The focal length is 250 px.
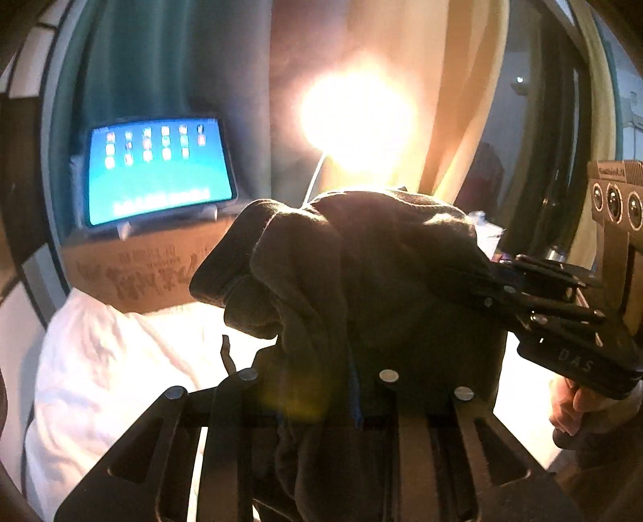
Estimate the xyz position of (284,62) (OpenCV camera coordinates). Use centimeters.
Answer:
(-5.4, -31.7, 28.5)

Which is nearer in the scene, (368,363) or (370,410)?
(370,410)

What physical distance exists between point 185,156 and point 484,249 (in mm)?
695

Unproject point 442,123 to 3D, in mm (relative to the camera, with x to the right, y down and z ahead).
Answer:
(279, -324, 442)

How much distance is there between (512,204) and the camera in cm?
85.8

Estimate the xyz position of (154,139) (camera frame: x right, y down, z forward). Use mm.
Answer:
(-243, -186, 268)

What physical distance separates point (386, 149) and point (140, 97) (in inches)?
18.83

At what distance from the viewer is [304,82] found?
310 mm

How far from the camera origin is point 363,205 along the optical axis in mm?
131

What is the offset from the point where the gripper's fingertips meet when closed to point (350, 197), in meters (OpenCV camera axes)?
(0.017, -0.073, 0.001)

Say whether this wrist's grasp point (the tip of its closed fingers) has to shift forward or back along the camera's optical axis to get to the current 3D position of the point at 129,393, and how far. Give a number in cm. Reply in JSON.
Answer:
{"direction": "forward", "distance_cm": 3.0}

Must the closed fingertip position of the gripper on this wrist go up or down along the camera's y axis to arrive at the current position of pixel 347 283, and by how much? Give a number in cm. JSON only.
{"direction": "up", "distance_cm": 2.6}

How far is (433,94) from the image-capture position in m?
0.371

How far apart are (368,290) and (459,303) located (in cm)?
5.5

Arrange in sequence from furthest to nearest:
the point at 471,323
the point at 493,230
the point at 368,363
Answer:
the point at 493,230, the point at 471,323, the point at 368,363

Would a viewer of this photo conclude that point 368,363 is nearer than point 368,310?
Yes

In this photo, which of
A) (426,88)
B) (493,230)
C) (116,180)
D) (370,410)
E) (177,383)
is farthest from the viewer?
(493,230)

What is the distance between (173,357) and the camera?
216mm

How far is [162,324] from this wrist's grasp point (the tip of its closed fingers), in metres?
0.218

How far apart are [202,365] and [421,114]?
0.549m

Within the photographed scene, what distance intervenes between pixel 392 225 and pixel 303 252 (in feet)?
0.182

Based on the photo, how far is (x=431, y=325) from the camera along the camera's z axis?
4.73 inches

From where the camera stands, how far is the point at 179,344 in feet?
0.757

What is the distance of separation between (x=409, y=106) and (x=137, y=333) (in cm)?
55.9

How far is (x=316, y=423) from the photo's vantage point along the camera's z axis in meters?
0.081

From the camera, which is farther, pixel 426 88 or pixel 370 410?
pixel 426 88

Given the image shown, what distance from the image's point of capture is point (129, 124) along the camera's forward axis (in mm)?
238
